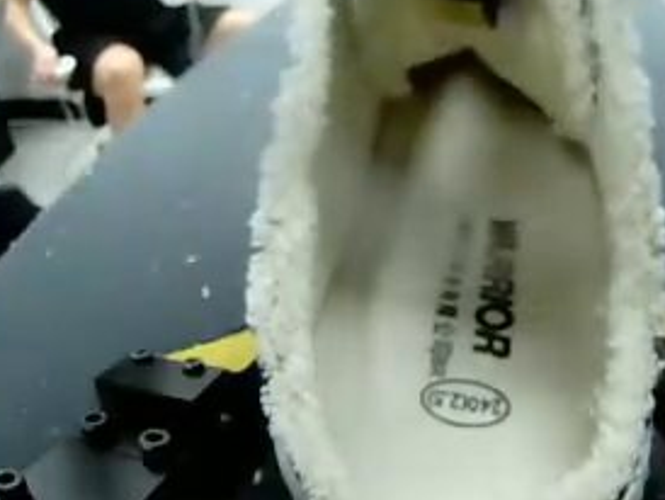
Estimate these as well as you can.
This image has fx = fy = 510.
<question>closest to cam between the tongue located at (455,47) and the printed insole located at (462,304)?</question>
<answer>The printed insole.</answer>
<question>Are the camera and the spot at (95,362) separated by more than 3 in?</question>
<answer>Yep.</answer>
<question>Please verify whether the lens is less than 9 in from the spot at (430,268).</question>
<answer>Yep.</answer>
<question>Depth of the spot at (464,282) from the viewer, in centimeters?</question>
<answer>Roughly 10.7 cm.</answer>
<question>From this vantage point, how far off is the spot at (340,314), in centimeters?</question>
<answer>Roughly 10.4 cm.</answer>
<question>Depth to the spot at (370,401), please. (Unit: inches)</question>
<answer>Roughly 3.7 in.</answer>
